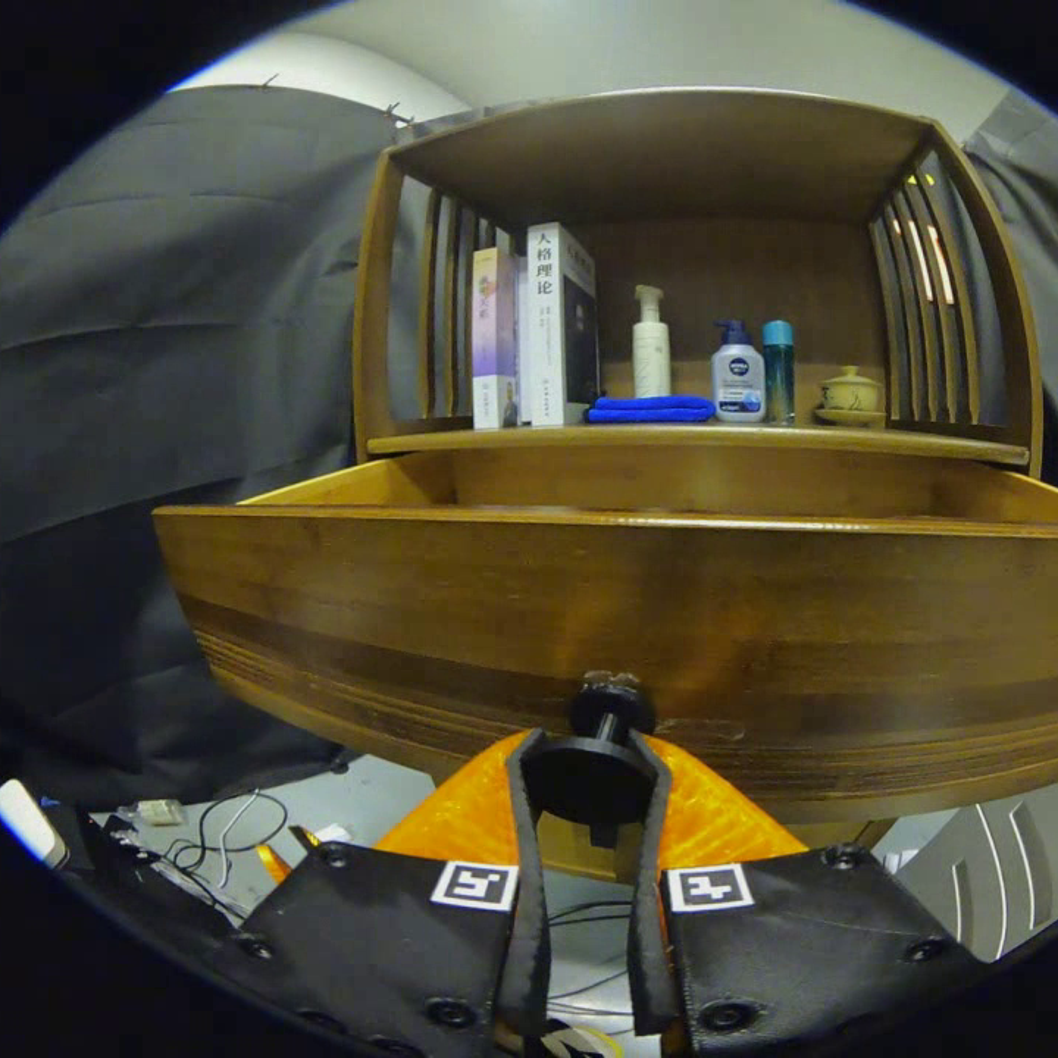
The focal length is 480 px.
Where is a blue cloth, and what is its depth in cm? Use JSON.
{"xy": [651, 409], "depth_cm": 48.7}
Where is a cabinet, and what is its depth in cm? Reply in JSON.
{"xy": [378, 296], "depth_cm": 35.3}
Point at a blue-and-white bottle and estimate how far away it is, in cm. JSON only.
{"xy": [736, 373], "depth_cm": 49.6}
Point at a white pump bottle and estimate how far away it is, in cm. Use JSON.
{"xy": [651, 343], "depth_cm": 51.6}
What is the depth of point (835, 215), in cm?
46.1
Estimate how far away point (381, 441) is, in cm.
38.9
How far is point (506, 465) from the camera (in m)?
0.430
